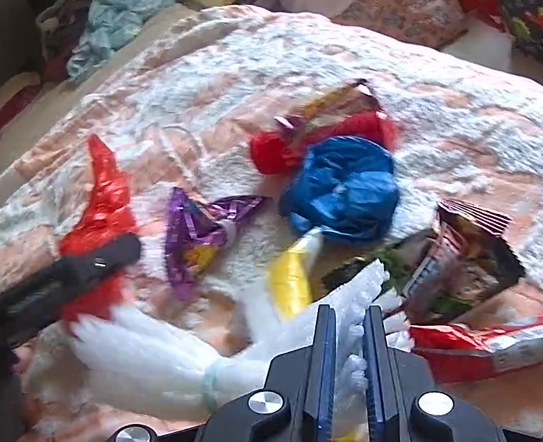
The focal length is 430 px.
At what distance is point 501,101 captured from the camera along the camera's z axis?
0.24 m

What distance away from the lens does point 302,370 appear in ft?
0.31

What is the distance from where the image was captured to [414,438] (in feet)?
0.23

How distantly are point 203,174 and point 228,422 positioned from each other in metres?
0.27

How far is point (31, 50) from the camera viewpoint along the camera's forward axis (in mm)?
1735

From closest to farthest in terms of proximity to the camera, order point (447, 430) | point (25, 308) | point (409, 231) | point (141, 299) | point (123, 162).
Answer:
1. point (447, 430)
2. point (25, 308)
3. point (409, 231)
4. point (141, 299)
5. point (123, 162)

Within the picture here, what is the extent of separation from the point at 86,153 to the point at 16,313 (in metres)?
0.42

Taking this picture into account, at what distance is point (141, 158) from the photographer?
1.336 feet

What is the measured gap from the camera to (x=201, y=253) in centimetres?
24.7

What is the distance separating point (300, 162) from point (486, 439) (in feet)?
0.72

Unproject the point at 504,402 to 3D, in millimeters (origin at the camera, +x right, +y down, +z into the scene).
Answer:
(87, 72, 137)

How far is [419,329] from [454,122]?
0.516ft

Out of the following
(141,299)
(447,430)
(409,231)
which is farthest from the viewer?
(141,299)

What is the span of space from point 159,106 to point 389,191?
382mm

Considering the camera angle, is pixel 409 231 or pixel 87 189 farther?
pixel 87 189

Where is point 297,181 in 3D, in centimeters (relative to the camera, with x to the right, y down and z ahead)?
(1.4, -2.2, 23.9)

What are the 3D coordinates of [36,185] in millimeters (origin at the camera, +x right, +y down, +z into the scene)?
(-357, -51, 570)

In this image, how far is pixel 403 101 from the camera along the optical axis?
0.28 metres

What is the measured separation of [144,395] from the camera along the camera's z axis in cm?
15.9

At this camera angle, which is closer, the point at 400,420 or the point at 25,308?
the point at 400,420

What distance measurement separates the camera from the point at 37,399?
0.842ft

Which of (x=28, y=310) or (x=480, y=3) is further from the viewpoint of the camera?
(x=480, y=3)

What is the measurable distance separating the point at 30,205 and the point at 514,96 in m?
0.59
